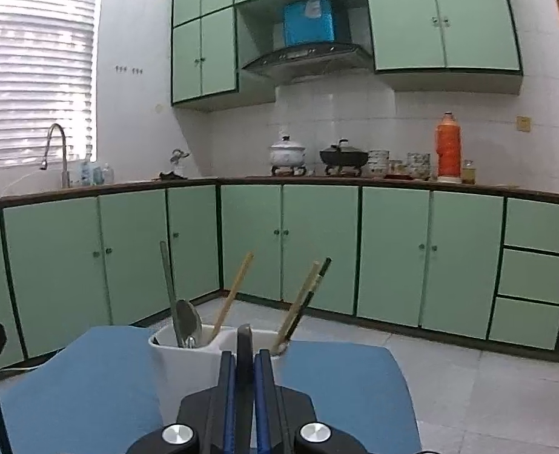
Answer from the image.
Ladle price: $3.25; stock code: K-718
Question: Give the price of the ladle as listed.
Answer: The ladle is priced at $3.25.

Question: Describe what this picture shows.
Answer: A gripper is in front of a white holder of utensils on a blue surface, in a kitchen with pale green cabinets, a stove and a range hood.

Question: Let me know the depth of the pale tiled floor near (516,429). Report lengths in centimetres. Reply in plain English.
Answer: Estimated at 97 cm.

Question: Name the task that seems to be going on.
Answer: Handling utensils in a holder

Question: I'd like to know the distance between point (486,174) and point (10,86). Report lengths in centimetres. Reply in plain English.
Answer: Somewhere around 277 cm.

Question: Is point (102,181) less than 130 cm from the camera?
Answer: no

Question: I'm trying to figure out how much farther back the blue mat near (74,399) is than the white two-compartment holder near (177,368). Any idea? Report lengths in centimetres. Reply in plain English.
Answer: Something like 6 cm.

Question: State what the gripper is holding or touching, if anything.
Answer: A dark, upright utensil handle, it seems

